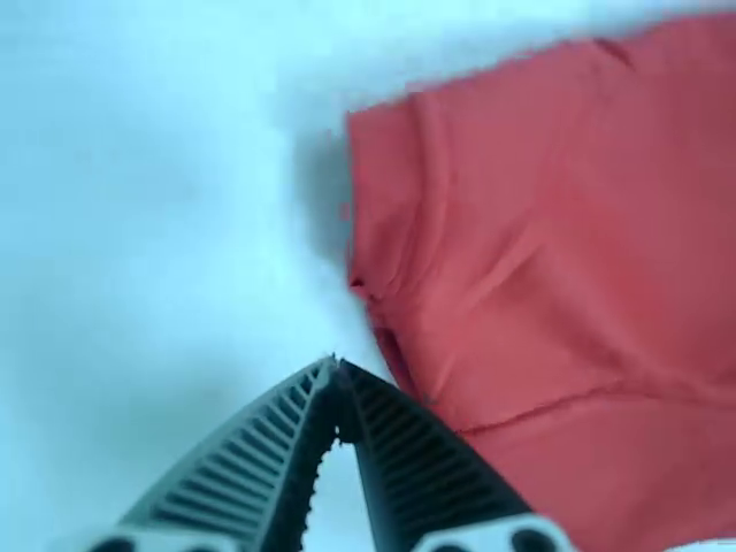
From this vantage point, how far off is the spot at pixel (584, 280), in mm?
176 millimeters.
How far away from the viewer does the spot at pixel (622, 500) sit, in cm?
20.9 centimeters.
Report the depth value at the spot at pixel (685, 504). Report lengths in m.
0.207 meters.
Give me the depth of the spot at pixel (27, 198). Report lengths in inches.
7.2 inches.
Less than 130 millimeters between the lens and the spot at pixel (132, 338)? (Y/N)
N.
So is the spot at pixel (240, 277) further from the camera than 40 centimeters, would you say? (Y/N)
N.
